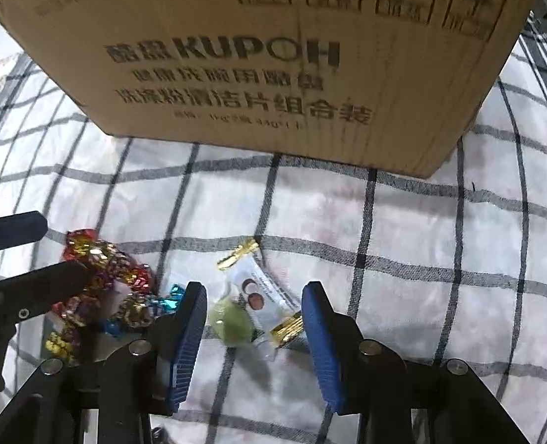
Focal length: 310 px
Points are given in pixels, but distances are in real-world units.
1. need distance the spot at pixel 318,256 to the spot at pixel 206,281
About 65 mm apart.
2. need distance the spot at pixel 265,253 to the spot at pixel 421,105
About 112 mm apart.
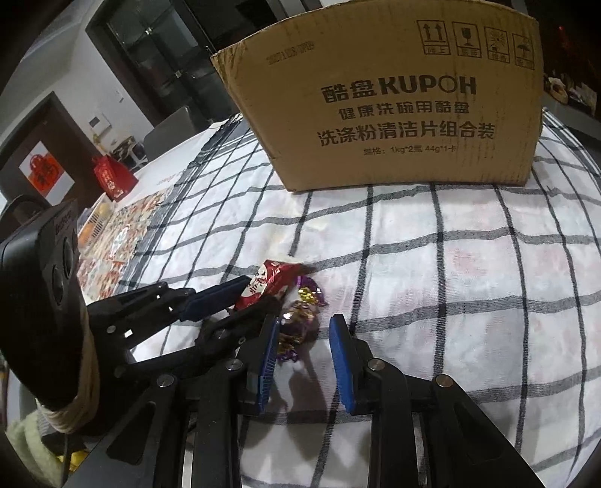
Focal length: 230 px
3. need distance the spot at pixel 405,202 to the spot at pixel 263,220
About 132 mm apart.
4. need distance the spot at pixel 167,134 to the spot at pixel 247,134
About 559 mm apart.
